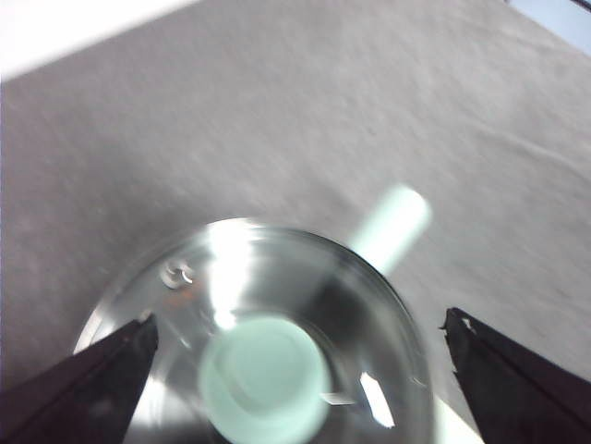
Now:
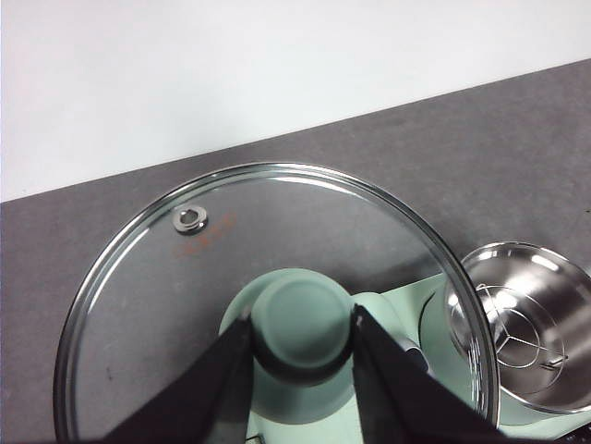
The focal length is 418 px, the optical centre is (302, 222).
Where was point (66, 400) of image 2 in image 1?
moved
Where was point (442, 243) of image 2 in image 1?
moved
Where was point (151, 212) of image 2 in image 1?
moved
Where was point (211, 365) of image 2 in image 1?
on the gripper
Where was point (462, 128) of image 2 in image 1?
[188, 58]
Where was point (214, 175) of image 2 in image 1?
moved
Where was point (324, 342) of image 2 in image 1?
moved
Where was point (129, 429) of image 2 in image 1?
on the gripper
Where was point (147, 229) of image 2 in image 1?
moved
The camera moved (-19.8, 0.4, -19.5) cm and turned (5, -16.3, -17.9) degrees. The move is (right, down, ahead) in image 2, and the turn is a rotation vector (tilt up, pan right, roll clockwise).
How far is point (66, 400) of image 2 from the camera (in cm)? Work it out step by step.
Match in image 1: it moved, so can't triangulate
Depth by eye: about 14.0 cm
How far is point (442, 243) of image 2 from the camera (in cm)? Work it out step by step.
Match in image 1: it moved, so can't triangulate
Depth by eye: about 17.7 cm
